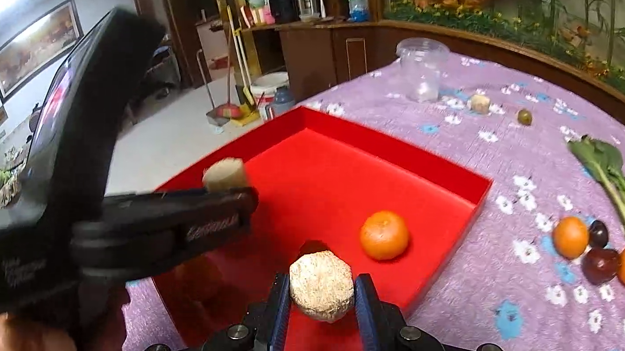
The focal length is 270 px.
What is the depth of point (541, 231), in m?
0.182
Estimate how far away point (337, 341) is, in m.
0.152
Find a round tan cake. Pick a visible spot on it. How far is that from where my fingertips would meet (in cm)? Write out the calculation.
Where the fingertips would meet: pixel (322, 284), depth: about 12.9 cm
Round tan cake: pixel (320, 279), depth: about 11.5 cm
Forward = object depth - fingertip depth = 11.5 - 12.9 = -1.4 cm
Right of the fingertips: about -0.1 cm
Down from the fingertips: about -0.7 cm
Total distance = sqrt(forward^2 + right^2 + down^2) = sqrt((-1.4)^2 + (-0.1)^2 + (-0.7)^2) = 1.6 cm
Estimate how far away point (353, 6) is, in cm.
113.8
